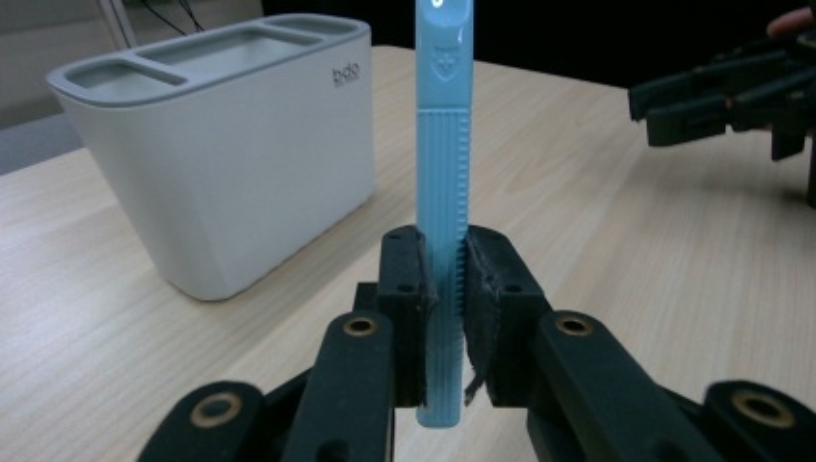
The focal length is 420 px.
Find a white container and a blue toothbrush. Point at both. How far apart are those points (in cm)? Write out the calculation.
White container: at (220, 116), depth ≈ 17.5 cm
Blue toothbrush: at (445, 199), depth ≈ 8.6 cm
Difference across the image ≈ 9.6 cm
Depth difference = 17.5 - 8.6 = 8.9 cm
Straight-line distance = sqrt(difference across the image^2 + depth difference^2) = sqrt(9.6^2 + 8.9^2) = 13.1 cm
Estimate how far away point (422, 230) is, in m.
0.090
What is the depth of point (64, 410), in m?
0.176
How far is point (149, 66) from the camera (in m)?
0.185
